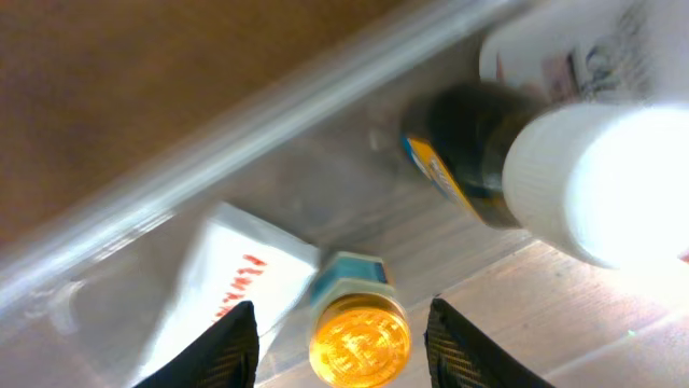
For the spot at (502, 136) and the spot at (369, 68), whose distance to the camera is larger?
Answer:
the spot at (369, 68)
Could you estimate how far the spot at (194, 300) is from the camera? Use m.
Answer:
0.151 metres
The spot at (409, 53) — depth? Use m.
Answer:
0.163 metres
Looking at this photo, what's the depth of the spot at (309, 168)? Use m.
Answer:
0.174 metres
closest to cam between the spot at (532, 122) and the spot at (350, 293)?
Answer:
the spot at (532, 122)
